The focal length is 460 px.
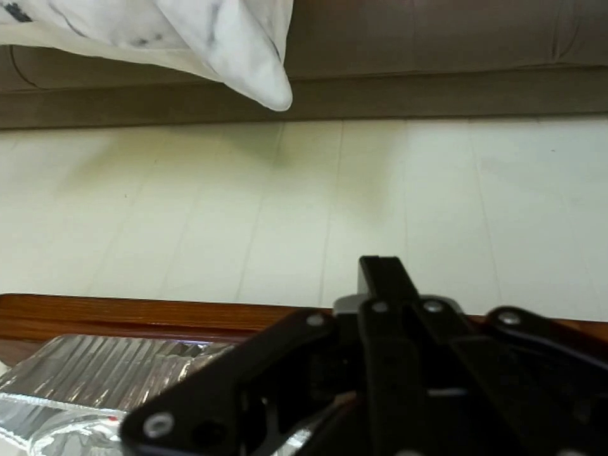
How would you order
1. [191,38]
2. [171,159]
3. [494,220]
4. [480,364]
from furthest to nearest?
[171,159] > [494,220] > [191,38] > [480,364]

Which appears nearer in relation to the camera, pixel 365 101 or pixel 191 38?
pixel 191 38

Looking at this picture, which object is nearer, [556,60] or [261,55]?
[261,55]

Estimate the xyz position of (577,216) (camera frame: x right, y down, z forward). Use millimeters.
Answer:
(273, -12, 466)

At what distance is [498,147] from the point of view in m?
0.535

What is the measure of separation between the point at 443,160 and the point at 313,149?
0.152 m

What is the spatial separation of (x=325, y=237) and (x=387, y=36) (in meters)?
0.222

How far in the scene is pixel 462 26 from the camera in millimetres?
472

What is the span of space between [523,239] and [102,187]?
487mm

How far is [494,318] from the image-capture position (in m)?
0.122

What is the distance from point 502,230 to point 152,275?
358mm

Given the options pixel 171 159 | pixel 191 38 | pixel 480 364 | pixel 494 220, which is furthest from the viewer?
pixel 171 159

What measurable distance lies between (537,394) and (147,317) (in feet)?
0.971

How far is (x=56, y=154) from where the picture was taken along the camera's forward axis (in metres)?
0.640

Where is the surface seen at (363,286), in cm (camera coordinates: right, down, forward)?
(2.0, 1.9, 15.4)

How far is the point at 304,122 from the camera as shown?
0.605 metres

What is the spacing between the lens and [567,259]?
0.438 metres

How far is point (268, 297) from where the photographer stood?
44.3cm

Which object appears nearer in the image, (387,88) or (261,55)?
(261,55)

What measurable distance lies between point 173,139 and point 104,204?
0.128 metres

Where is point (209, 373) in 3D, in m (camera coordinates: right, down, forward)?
(-0.020, 0.031, 0.099)

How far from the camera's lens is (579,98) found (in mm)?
523

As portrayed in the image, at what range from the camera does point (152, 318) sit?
1.104ft
